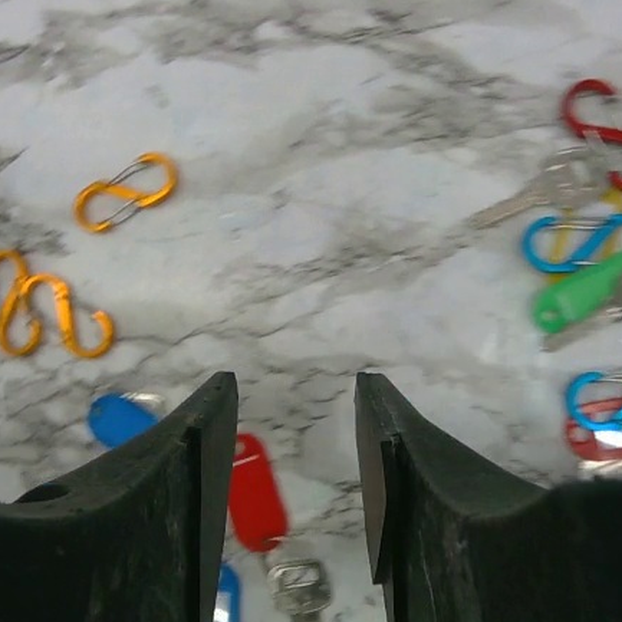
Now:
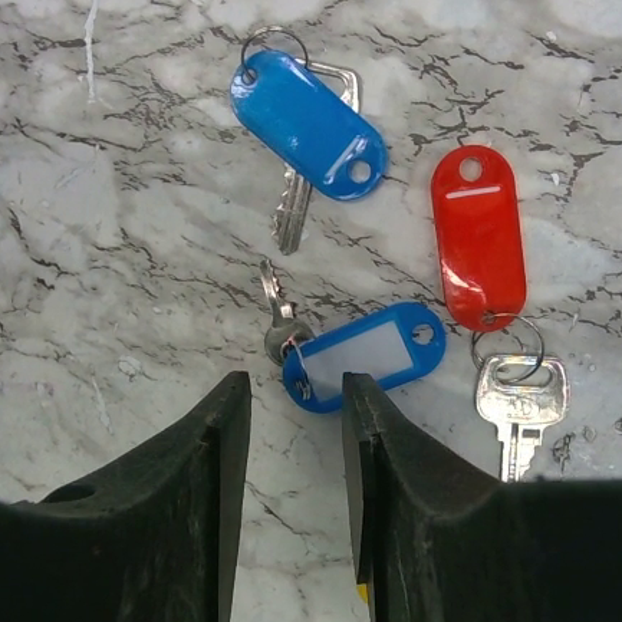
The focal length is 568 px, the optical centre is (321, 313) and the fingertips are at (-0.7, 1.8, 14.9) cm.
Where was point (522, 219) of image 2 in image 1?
[274, 472]
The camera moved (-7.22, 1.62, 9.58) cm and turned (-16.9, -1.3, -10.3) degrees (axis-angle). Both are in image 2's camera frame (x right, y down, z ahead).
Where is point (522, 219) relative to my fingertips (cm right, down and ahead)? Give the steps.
Same point in image 1: (274, 472)
Lens distortion: small
Corrected for the turn = (274, 472) rotated by (16.9, 1.3, 10.3) degrees = (276, 292)
Disparity in x = 276 - 522 = -246 px
Pixels from centre = 276 - 321 = -45 px
Depth = (focal length * move right - pixels from centre * move ahead) / disparity = (568 * (-7.22) - (-45) * 9.58) / (-246) = (-4100.96 - (-431.1)) / (-246) = -3669.86 / (-246) = 14.9 cm
Right of the camera = (x - centre x) * depth / focal length = (522 - 321) * 14.9 / 568 = 5.3 cm
Down from the camera = (y - centre y) * depth / focal length = (219 - 313) * 14.9 / 568 = -2.5 cm
Offset = (right, down, depth) - fingertips = (5.3, -2.5, 14.9) - (-0.7, 1.8, 14.9) = (6.0, -4.3, 0.0) cm
Would closing now pinch that exact spot? no
